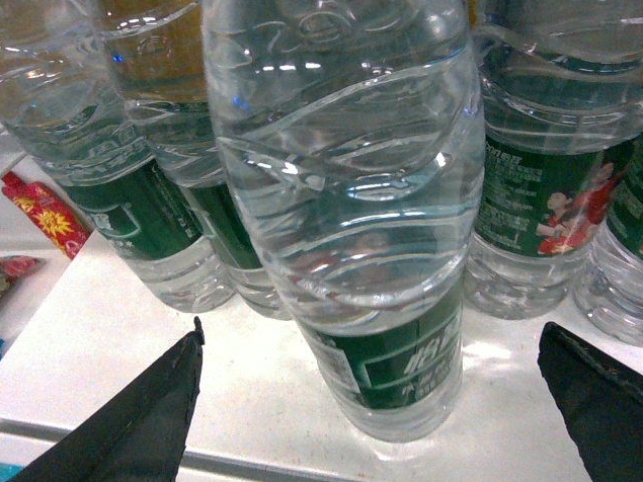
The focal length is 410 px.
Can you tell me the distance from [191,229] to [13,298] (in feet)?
2.105

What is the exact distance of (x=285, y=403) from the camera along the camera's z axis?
0.213m

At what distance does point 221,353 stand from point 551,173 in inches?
7.71

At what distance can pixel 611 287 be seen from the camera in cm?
18.2

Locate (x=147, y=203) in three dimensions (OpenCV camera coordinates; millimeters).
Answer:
(-82, -18, 192)

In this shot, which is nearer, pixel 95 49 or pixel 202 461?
pixel 95 49

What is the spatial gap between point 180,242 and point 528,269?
0.563ft

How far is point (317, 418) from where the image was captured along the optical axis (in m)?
0.204

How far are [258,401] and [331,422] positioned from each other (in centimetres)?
4.2

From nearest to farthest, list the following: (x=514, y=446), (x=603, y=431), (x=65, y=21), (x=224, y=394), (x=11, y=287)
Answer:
(x=603, y=431) < (x=65, y=21) < (x=514, y=446) < (x=224, y=394) < (x=11, y=287)

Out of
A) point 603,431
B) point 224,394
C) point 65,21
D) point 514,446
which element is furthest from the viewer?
point 224,394

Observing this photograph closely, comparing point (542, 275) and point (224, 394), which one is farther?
point (224, 394)

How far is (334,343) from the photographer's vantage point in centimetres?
10.4

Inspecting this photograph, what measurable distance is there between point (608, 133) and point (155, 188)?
180mm

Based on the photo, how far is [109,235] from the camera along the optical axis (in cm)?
20.6

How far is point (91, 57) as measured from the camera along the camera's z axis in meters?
0.153

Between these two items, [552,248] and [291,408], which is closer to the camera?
[552,248]

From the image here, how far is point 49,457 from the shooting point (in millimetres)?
61

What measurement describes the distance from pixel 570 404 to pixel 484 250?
0.337 feet

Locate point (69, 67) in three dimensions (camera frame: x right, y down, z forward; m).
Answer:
(-0.093, -0.064, 0.151)

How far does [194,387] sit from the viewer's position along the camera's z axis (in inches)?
3.90

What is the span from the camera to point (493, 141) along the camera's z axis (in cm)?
14.3

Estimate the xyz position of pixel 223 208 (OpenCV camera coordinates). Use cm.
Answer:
(-4.1, -1.3, 16.9)
